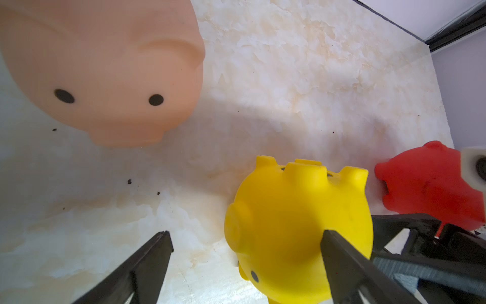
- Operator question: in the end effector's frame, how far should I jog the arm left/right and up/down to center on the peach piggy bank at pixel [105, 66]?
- Left 6.4 cm / up 8.3 cm
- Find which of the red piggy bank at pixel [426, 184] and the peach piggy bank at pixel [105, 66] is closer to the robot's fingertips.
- The peach piggy bank
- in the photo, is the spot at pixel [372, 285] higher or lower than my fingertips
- Lower
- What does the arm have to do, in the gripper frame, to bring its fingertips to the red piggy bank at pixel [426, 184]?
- Right 24.2 cm / down 5.7 cm / forward 11.7 cm
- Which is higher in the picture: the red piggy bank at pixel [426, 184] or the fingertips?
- The red piggy bank at pixel [426, 184]
